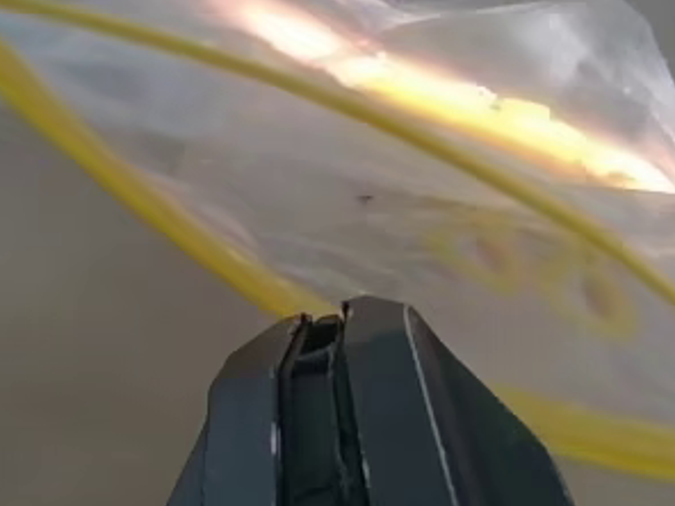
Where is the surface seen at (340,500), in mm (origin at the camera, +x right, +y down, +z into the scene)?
(0, 18, 67)

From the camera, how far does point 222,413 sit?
7.5cm

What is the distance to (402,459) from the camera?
66mm

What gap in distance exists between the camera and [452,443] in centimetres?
6.8

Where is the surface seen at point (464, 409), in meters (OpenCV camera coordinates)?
(0.010, 0.012, 0.072)

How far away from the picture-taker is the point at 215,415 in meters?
0.075

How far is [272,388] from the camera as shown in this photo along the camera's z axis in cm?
7.6

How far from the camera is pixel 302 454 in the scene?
71mm

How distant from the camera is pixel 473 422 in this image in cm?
7.1

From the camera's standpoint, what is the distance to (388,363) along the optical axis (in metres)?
0.075

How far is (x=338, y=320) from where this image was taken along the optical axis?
0.085m
